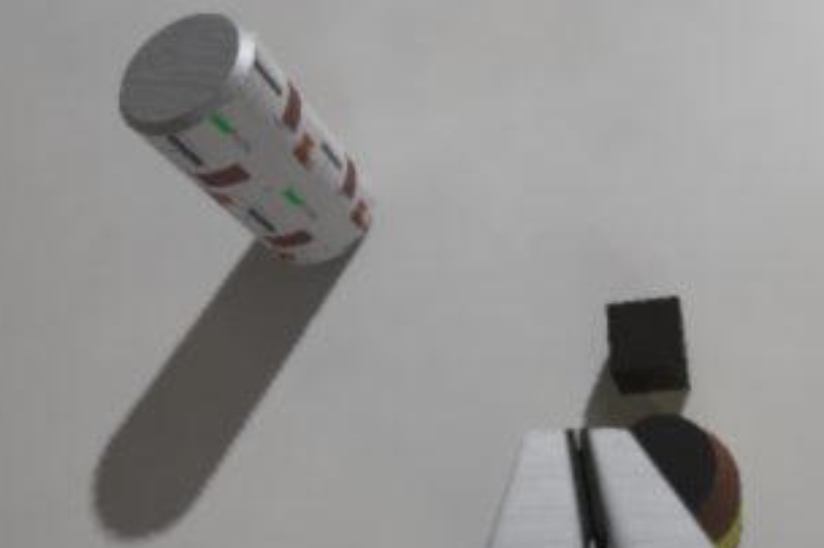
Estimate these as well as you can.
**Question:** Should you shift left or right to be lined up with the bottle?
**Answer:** I'd say right.

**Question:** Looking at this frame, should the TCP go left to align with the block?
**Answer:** no

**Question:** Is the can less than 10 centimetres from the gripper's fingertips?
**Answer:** no

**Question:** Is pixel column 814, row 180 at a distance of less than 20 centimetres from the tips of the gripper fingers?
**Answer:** no

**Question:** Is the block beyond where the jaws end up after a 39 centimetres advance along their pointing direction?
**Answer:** no

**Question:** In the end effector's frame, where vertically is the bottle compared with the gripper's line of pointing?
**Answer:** That's 4.7 centimetres down, gripper frame.

